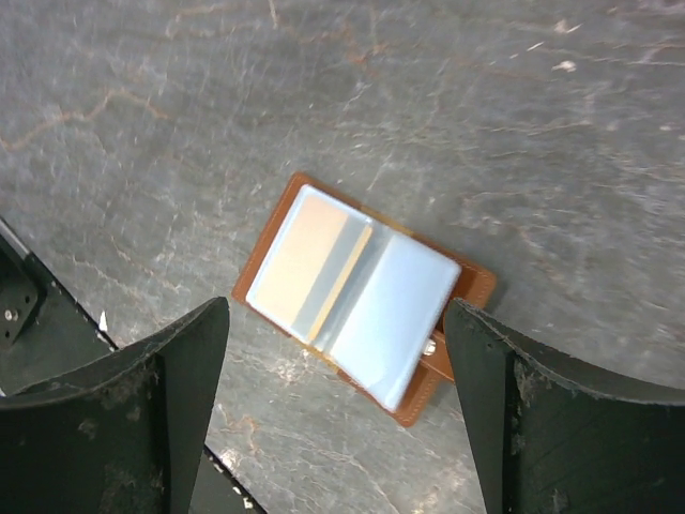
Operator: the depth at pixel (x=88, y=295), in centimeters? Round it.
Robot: Pixel (x=88, y=295) sits about 37 cm away.
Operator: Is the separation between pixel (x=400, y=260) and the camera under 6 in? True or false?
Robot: false
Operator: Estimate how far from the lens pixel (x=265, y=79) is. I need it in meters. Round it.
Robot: It's roughly 0.32 m from the lens.
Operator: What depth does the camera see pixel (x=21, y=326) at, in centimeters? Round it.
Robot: Roughly 38 cm.
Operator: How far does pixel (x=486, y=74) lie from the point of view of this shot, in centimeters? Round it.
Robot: Approximately 26 cm.
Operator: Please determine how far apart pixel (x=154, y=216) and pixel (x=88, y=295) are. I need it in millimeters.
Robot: My estimate is 98 mm.
